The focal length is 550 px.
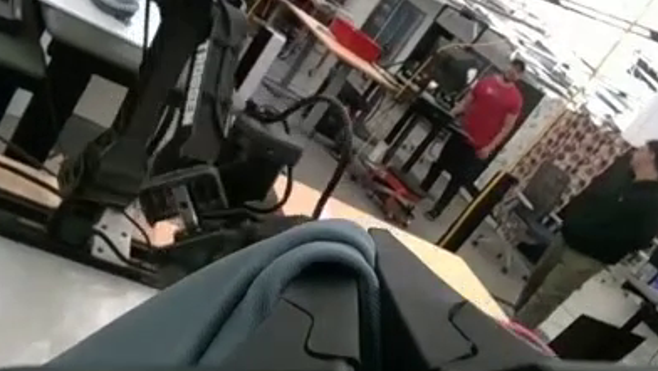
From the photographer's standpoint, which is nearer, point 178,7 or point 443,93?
point 178,7

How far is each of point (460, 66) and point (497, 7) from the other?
2.166 feet

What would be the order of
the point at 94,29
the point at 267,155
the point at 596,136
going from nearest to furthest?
the point at 267,155
the point at 94,29
the point at 596,136

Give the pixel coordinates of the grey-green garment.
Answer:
(284, 262)

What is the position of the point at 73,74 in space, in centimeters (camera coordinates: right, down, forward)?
(-46.5, -20.1, 95.1)

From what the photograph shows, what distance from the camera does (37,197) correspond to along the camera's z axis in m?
0.73

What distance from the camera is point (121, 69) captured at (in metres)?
0.98

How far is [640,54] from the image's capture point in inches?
165.02

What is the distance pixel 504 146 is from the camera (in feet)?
14.71

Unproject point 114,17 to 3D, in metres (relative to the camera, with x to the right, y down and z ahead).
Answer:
(-0.429, -0.336, 1.049)

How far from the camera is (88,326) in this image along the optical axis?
0.63 meters

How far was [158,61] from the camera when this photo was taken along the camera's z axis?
2.071 feet

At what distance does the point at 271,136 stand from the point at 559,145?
429.3 centimetres

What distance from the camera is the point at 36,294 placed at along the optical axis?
0.62m

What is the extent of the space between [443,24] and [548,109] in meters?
1.19

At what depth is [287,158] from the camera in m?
0.54

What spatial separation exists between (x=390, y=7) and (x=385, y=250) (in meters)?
5.24

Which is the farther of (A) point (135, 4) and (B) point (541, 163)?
(B) point (541, 163)
